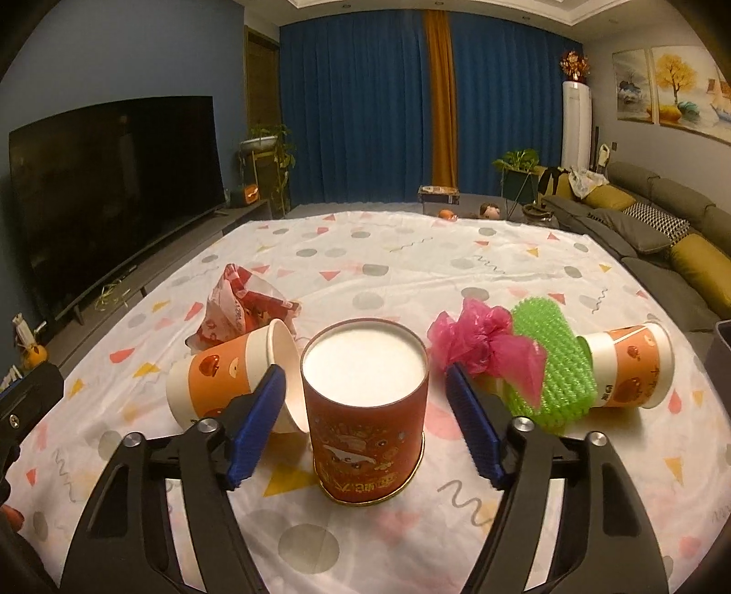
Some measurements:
**Question:** How far off is pixel <379, 203> from whoever took this picture?
**Answer:** 3.03 m from the camera.

**Question:** So how far away from us is pixel <439, 103> in this picture?
**Answer:** It's 2.36 m away.

**Question:** Looking at this photo, what's the depth of pixel <195, 89>?
**Answer:** It's roughly 1.27 m from the lens.

**Question:** Please tell me the depth of pixel <564, 163> as seen from the camera.
**Answer:** 2.27 m.

**Question:** Is pixel <134, 201> farther from the camera than pixel <575, 245>? (Y/N)
**Answer:** Y

**Question:** What is the distance between the camera and pixel <407, 191>?
**Answer:** That's 2.94 m.

